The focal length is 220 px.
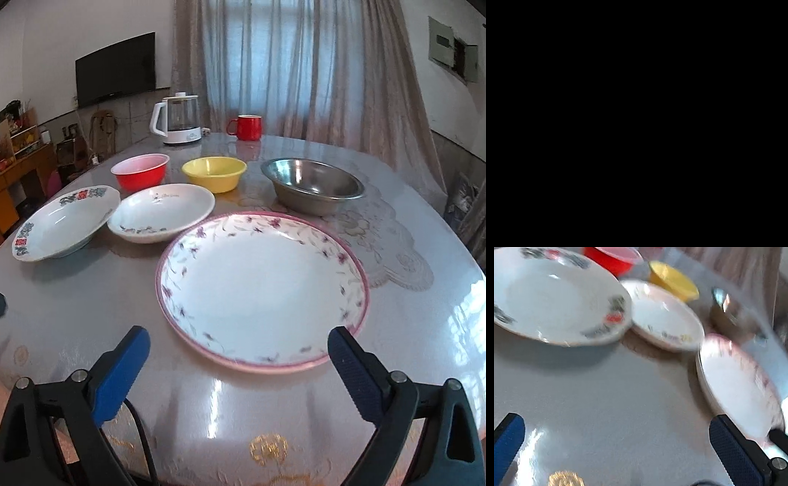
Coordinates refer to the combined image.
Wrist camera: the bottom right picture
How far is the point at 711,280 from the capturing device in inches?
30.81

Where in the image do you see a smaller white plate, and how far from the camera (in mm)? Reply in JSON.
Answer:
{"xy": [665, 315], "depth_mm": 371}

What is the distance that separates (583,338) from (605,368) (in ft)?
0.178

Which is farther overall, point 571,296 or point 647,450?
point 571,296

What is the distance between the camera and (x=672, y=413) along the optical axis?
0.815ft

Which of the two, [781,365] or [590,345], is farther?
[781,365]

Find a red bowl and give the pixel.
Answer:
[611, 254]

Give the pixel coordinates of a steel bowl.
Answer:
(731, 314)

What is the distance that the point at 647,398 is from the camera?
244 mm

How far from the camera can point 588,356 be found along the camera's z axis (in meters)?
0.240

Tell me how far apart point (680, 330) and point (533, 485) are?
0.980 feet

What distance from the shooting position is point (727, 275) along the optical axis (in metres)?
1.824

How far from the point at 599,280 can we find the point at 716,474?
0.297 meters

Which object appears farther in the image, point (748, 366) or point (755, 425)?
point (748, 366)

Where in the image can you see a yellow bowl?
(674, 278)

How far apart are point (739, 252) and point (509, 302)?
2059 millimetres

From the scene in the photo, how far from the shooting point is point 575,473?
155 millimetres

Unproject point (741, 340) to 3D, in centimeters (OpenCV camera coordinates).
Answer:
(23.2, -5.6, 47.2)

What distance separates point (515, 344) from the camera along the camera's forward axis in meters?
0.198

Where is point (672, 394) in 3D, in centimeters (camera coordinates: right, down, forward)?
(3.9, 3.4, 26.9)

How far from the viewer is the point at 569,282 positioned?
30.0 centimetres
